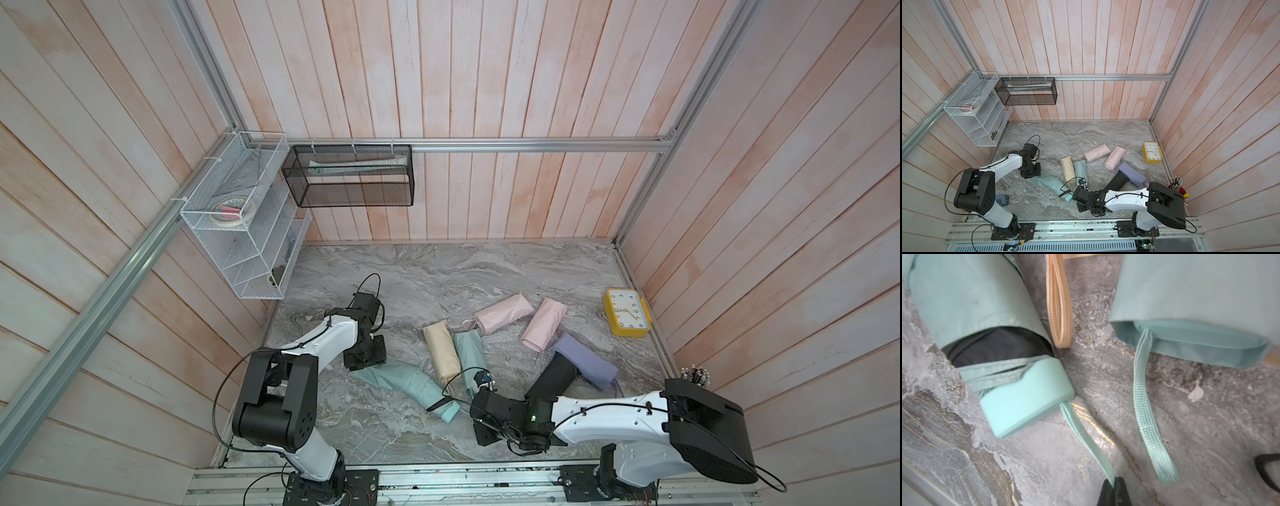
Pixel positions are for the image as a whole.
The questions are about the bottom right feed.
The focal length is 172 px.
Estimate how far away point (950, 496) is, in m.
0.14
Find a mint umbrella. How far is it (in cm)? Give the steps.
Pixel: (972, 293)
Endpoints: (962, 379), (1047, 333)
Apparent span = √((1047 - 962)² + (379 - 333)²) = 97 px
Physical span ≈ 5.1 cm
Distance = focal length × physical span / apparent span = 172 × 5.1 / 97 = 9.0 cm
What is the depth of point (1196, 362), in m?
0.09
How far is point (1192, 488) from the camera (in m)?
0.10
